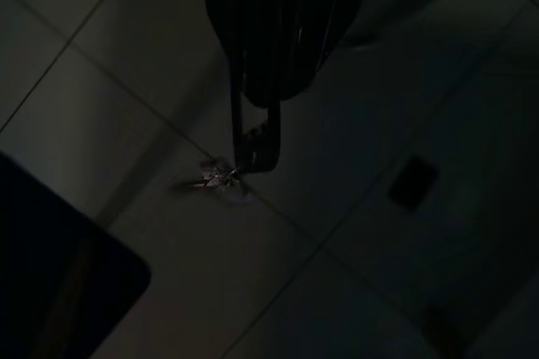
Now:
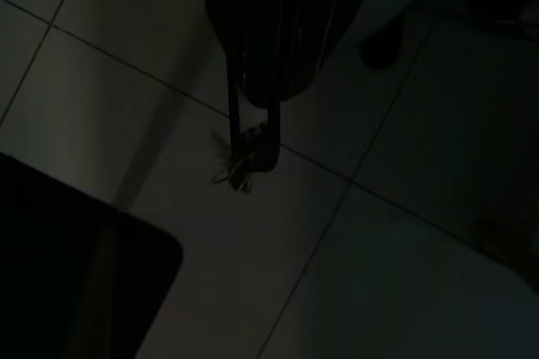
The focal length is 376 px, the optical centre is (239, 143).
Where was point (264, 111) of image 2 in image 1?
on the gripper
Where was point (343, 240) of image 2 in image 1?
[301, 296]
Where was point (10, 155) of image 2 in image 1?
[9, 155]
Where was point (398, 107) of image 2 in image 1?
[380, 188]
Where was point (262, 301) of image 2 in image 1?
[214, 334]
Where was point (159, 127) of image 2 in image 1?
[152, 159]
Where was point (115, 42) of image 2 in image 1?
[126, 72]
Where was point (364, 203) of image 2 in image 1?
[327, 267]
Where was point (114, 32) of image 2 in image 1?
[127, 63]
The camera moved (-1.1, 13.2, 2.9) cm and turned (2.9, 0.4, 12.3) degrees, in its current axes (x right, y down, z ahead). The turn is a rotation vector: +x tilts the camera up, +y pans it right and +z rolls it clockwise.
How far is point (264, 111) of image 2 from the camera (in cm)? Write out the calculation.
Match in image 1: it moves with the camera, so can't triangulate
Depth ≈ 10.8 cm
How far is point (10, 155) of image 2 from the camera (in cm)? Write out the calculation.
Match in image 1: (9, 155)
Lens distortion: small
Corrected for the turn = (9, 155) rotated by (-2.9, -0.4, -12.3) degrees = (14, 224)
Shift in y = 224 - 155 = 69 px
Pixels from centre = 224 - 143 = 81 px
Depth = (focal length * move down - pixels from centre * move ahead) / shift = (376 * 13.2 - 81 * 2.9) / 69 = (4963.2 - 234.9) / 69 = 4728.3 / 69 = 68.5 cm
